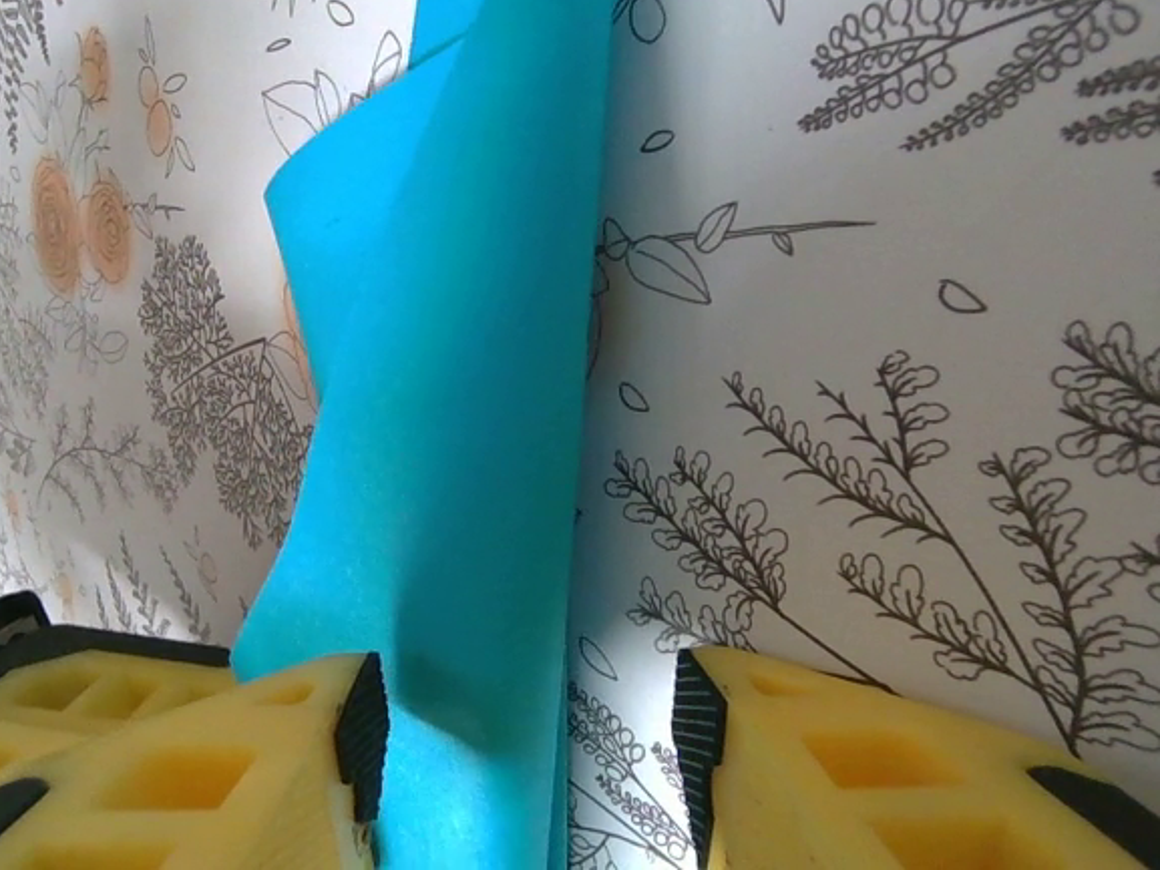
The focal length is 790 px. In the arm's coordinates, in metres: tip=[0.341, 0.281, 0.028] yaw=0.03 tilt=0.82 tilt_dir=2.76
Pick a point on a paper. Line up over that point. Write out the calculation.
Paper: pixel (459, 410)
Going straight down, the gripper lands at: (532, 686)
Error right in the image ≈ -0.001 m
Error up in the image ≈ 0.035 m
Image right, in the arm's axes = (cos(yaw), sin(yaw)) = (cos(0.03), sin(0.03)) = (1.000, 0.030)
Image up, in the arm's axes = (-sin(yaw), cos(yaw)) = (-0.030, 1.000)
Move = error right * image right + error up * image up = -0.001 * (1.000, 0.030) + 0.035 * (-0.030, 1.000) = (-0.002, 0.035) m
New position = tip + move = (0.341, 0.281) + (-0.002, 0.035) = (0.339, 0.316) m
Distance to move = sqrt((-0.002)^2 + 0.035^2) = 0.035 m
Lined up before the move (within 0.02 m)? 0.035 >= 0.02, so no
